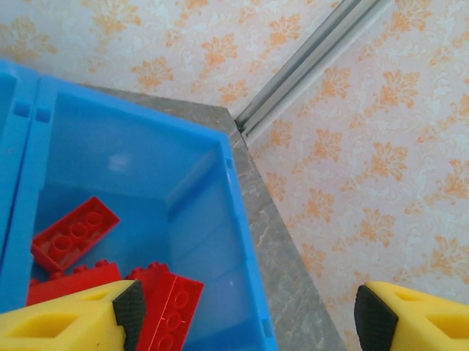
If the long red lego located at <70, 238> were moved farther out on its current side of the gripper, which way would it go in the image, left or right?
left
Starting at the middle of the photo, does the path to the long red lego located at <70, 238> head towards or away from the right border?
away from
